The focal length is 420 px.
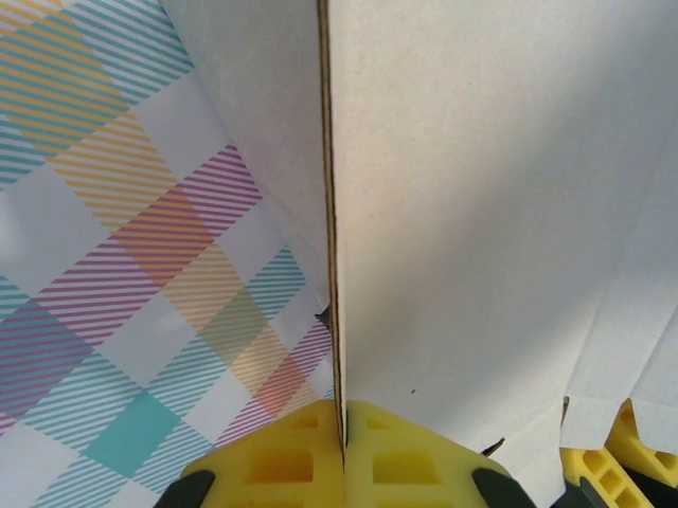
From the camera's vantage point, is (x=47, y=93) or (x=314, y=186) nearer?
(x=47, y=93)

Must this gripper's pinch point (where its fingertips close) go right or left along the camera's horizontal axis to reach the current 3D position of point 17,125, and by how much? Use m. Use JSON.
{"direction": "left", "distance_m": 0.255}

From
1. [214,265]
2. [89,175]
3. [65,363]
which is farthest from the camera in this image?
[214,265]

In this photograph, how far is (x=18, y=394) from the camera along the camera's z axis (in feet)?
1.275

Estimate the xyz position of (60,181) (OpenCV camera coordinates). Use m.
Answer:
(-0.241, -0.066, 0.365)

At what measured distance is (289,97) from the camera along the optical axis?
1.183ft

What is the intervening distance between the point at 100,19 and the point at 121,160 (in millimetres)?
119

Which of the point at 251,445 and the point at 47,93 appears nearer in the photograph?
the point at 251,445

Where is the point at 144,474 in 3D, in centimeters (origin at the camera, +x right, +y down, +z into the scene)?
(-24.3, 28.2, 52.9)

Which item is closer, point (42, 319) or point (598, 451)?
point (598, 451)

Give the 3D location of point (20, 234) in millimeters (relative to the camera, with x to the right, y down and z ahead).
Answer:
(-269, -18, 353)

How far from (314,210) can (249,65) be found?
0.547 ft

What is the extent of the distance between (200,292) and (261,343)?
5.98 inches

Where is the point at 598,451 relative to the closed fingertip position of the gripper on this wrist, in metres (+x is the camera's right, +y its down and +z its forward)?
(0.108, 0.046, 0.079)

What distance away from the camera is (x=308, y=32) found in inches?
11.83

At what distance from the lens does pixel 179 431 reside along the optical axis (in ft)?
1.817

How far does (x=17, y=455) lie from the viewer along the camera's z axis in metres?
0.404

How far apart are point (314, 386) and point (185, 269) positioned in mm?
388

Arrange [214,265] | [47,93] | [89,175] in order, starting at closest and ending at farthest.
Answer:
[47,93] → [89,175] → [214,265]

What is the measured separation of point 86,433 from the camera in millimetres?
453

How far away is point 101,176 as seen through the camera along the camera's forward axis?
0.388 metres

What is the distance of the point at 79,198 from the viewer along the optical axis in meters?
0.380

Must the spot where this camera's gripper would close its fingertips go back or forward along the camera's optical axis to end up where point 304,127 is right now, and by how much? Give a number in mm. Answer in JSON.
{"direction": "forward", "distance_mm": 284}

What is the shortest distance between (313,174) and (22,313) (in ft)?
0.974

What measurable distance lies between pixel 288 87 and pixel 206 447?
51.0cm

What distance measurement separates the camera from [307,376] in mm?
745

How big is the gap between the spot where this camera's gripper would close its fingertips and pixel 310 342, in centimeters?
64.1
